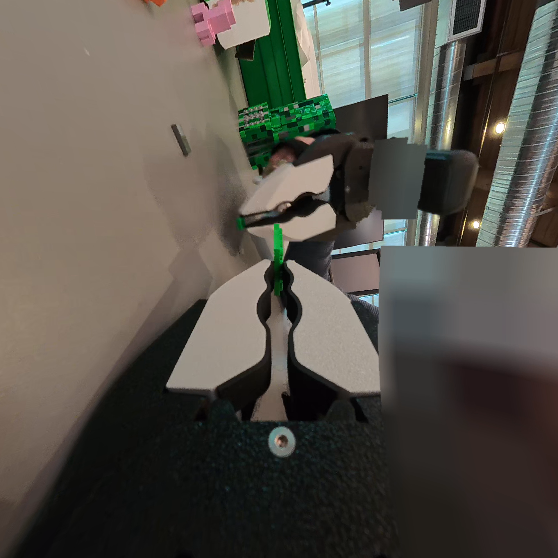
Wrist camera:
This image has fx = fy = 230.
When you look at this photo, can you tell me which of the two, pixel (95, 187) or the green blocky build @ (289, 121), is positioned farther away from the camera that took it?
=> The green blocky build @ (289, 121) is deeper.
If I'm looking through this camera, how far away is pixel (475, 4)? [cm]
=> Maybe 236.2 cm.
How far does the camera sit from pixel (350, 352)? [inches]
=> 2.9 in, roughly.
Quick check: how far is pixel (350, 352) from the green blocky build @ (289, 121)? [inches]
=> I'd say 15.6 in.
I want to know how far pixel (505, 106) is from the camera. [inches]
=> Around 104.3 in.
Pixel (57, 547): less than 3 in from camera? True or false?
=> true
